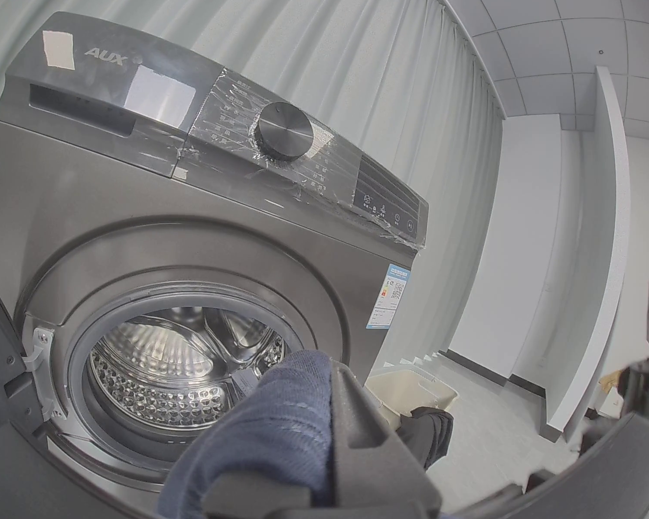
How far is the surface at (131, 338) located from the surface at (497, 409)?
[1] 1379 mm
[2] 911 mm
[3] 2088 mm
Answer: 3
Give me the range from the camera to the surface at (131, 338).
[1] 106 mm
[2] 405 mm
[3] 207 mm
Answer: 2
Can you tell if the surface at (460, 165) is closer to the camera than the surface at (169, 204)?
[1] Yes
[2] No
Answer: 2
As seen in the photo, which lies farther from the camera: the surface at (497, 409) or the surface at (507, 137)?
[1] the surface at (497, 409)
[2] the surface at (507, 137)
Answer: 2
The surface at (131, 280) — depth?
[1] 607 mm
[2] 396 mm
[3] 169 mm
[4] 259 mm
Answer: 3
